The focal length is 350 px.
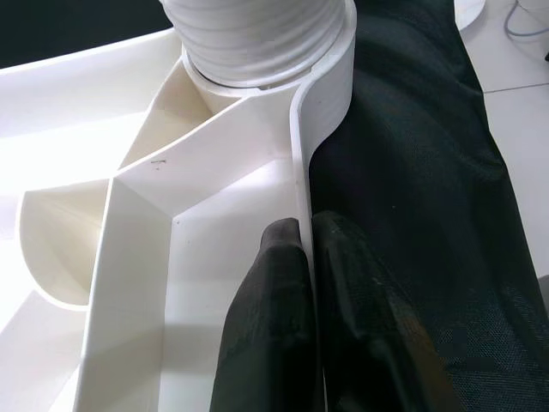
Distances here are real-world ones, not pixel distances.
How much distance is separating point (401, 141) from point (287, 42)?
60mm

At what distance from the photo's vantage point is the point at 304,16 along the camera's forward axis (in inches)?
3.53

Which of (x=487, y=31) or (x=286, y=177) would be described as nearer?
(x=286, y=177)

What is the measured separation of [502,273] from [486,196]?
0.088 feet

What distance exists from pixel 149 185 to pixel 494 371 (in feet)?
0.41

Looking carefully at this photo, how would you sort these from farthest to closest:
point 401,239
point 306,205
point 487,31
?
1. point 487,31
2. point 401,239
3. point 306,205

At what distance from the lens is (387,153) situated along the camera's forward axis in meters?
0.13

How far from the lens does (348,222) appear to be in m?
0.08

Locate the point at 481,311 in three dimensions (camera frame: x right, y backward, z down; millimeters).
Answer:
(59, -103, 31)

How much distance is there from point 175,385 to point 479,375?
9.5 centimetres

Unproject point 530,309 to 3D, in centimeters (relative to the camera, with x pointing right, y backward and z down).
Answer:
(7.2, -10.1, 3.0)

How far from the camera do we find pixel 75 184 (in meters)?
0.14

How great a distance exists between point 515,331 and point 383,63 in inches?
4.31

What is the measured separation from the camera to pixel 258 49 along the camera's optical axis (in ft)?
0.31

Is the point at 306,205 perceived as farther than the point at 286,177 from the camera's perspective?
No

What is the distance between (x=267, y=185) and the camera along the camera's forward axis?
0.463ft

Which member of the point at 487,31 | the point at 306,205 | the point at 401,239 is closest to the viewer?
the point at 306,205

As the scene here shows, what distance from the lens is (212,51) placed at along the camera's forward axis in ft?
0.32

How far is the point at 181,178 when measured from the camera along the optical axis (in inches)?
5.27

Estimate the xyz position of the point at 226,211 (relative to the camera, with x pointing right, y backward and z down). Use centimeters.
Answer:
(-2.2, -14.4, 0.2)

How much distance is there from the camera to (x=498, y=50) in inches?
34.76

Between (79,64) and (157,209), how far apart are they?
6.8cm

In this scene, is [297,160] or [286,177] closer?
[297,160]
